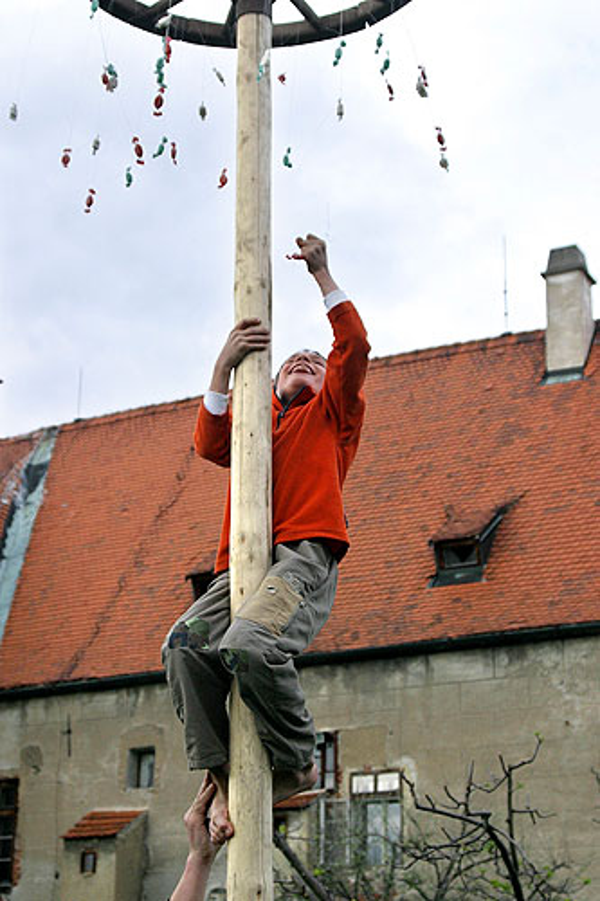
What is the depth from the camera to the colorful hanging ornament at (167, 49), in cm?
644.3
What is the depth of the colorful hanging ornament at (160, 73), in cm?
627.0
